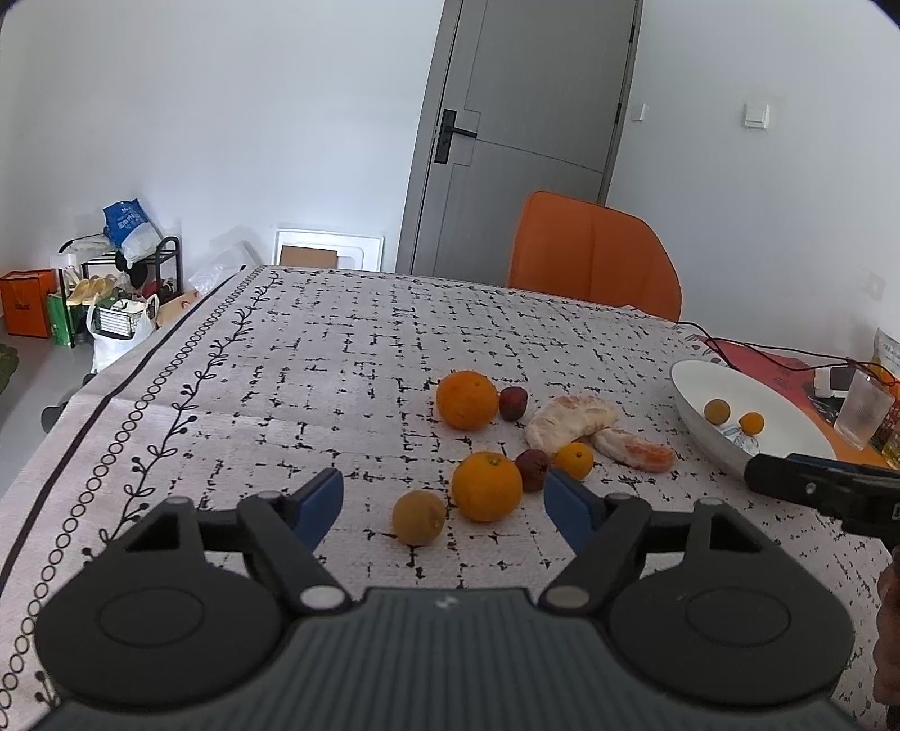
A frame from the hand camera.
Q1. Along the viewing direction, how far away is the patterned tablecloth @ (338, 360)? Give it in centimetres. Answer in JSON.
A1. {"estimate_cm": 33.4}

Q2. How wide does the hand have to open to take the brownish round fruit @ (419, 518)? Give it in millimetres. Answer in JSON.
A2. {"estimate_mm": 26}

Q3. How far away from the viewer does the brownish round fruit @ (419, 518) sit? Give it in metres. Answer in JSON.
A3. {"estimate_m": 0.191}

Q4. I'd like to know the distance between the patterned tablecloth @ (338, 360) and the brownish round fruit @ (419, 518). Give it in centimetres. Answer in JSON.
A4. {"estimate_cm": 18.0}

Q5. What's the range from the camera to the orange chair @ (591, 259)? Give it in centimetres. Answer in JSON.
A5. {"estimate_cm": 89.8}

